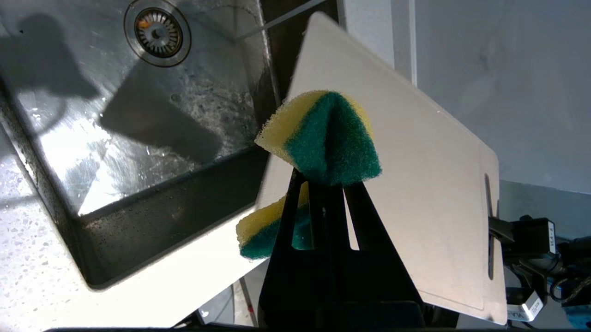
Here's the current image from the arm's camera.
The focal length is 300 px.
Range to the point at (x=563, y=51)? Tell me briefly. Somewhere near 19.1 inches.
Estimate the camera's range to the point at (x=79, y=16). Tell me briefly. Estimated at 17.8 inches.
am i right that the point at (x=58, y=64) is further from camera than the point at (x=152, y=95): Nope.
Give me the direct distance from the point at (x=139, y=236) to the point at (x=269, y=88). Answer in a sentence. My estimate is 17.1 inches.
